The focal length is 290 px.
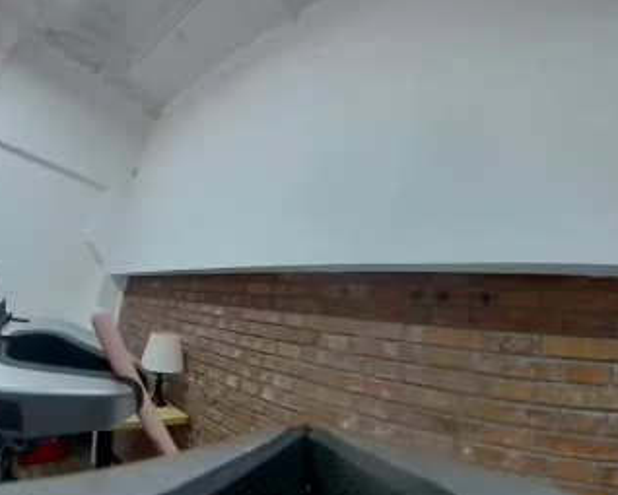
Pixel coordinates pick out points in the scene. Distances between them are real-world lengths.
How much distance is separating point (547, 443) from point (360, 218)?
0.75 metres

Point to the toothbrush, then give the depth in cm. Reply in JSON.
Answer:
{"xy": [127, 360], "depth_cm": 15.3}

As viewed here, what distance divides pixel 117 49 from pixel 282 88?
1.66 m

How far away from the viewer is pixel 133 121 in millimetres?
2399

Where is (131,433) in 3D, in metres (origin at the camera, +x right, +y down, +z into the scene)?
(-1.149, 1.138, 1.481)

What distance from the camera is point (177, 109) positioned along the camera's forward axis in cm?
225.7

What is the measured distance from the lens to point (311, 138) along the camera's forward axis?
3.542ft

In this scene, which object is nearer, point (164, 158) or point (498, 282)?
point (498, 282)

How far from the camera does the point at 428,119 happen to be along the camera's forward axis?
2.650 feet

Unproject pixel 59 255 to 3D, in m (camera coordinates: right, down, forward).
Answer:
(-1.855, 0.005, 1.840)

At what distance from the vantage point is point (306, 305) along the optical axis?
101.6 cm

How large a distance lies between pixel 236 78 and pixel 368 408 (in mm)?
1921

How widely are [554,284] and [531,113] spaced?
1.461 feet

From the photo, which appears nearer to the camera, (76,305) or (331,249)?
(331,249)

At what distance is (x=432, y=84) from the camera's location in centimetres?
84.4

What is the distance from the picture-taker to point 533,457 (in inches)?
18.17

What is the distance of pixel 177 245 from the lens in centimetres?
144.9
